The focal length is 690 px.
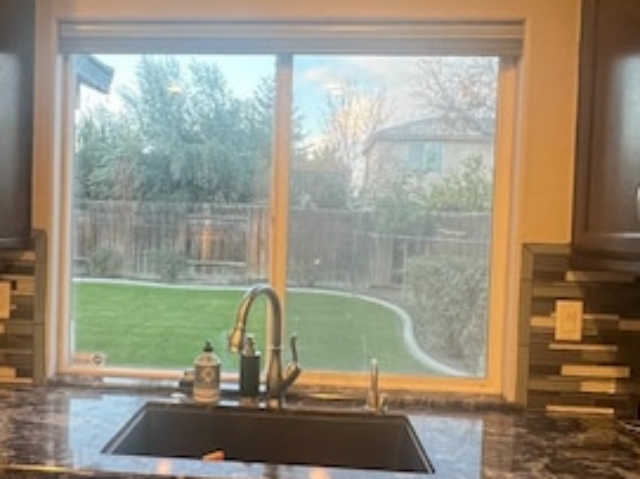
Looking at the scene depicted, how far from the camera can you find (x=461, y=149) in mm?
2233

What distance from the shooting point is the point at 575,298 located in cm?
211

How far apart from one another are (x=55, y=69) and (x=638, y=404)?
2029 mm

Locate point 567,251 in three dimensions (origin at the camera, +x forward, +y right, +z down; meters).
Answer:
(2.10, 0.71, 0.04)

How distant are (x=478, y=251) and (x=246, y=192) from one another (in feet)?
2.49

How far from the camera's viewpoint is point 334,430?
199cm

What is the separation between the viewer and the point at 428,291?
7.36 feet

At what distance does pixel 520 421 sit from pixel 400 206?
0.73 meters

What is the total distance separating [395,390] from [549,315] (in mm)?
508

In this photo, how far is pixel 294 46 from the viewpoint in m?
2.16

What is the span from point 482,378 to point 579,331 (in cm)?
32

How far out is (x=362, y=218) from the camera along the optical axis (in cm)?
224

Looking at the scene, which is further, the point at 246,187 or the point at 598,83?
the point at 246,187

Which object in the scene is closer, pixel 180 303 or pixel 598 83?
pixel 598 83

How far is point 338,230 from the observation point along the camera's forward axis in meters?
2.24

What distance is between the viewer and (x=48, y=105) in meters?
2.13

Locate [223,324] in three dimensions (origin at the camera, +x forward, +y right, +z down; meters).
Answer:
(2.26, -0.33, 0.28)

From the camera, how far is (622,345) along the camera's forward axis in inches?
83.5

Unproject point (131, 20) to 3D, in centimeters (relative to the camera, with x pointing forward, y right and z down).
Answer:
(212, -59, -68)

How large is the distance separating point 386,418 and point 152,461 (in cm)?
72
